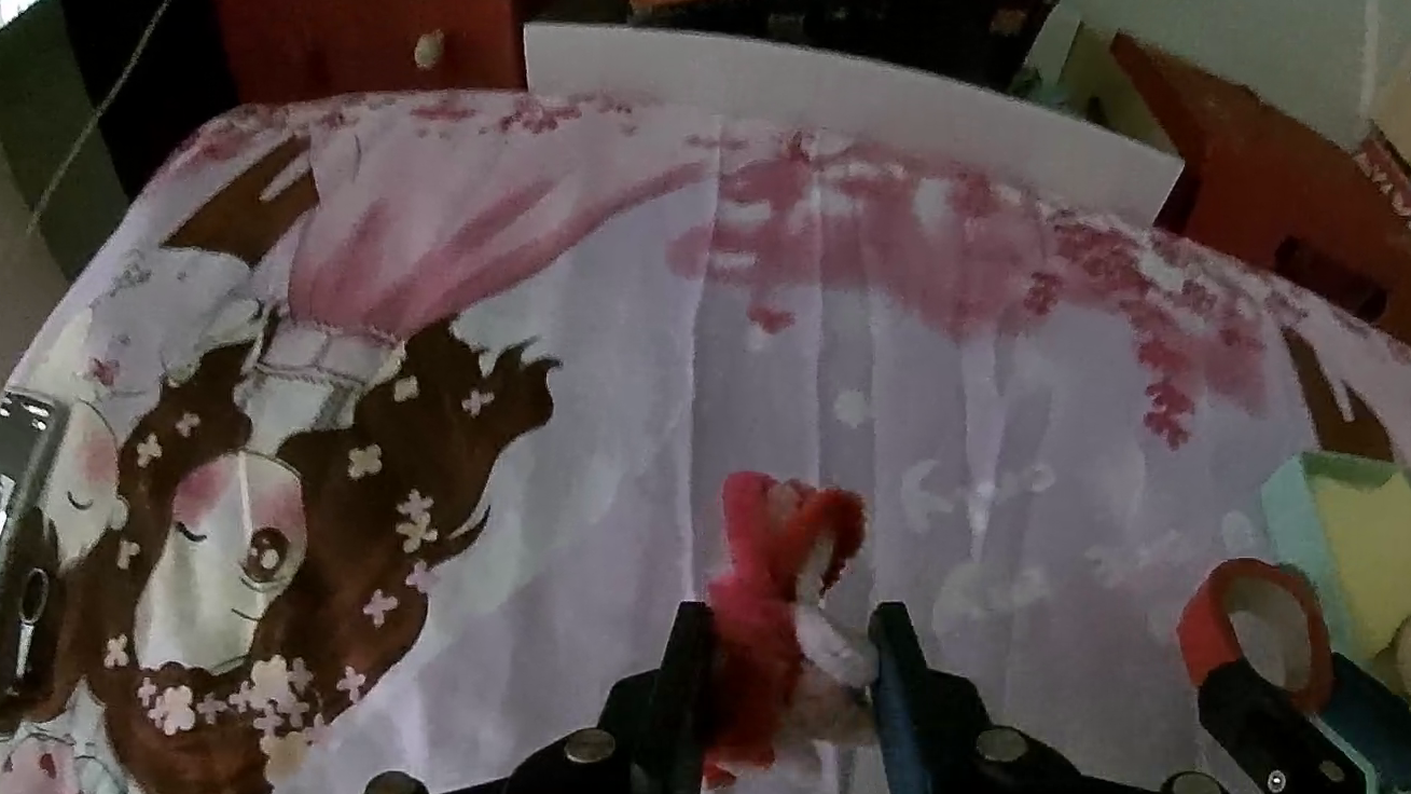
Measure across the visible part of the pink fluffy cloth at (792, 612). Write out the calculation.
Physical size ≈ 4.7 cm
Edge pixels: (790, 751), (794, 481)
Apparent size = √((794 - 790)² + (751 - 481)²) = 270 px
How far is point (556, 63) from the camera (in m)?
0.330
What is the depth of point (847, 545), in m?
0.119
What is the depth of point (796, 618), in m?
0.108
